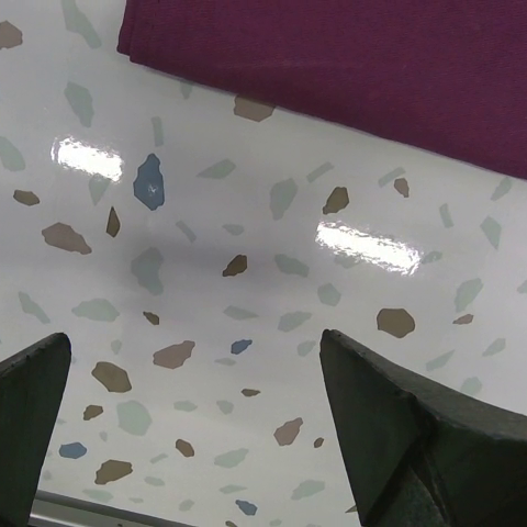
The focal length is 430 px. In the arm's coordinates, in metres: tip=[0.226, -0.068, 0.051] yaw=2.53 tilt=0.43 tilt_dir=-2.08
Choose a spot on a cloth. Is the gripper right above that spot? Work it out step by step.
Cloth: at (457, 79)
Where the gripper would land: (203, 284)
Offset right in the image ≈ 0.089 m
Offset up in the image ≈ 0.083 m
Image right, in the arm's axes = (cos(yaw), sin(yaw)) = (cos(2.53), sin(2.53)) = (-0.819, 0.574)
Image up, in the arm's axes = (-sin(yaw), cos(yaw)) = (-0.574, -0.819)
Move = offset right × image right + offset up × image up = 0.089 × (-0.819, 0.574) + 0.083 × (-0.574, -0.819) = (-0.121, -0.017) m
Target = tip + move = (0.226, -0.068) + (-0.121, -0.017) = (0.105, -0.085) m
Length of the move = √((-0.121)² + (-0.017)²) = 0.122 m
Lined up (within 0.02 m)? 0.122 ≥ 0.02, so no
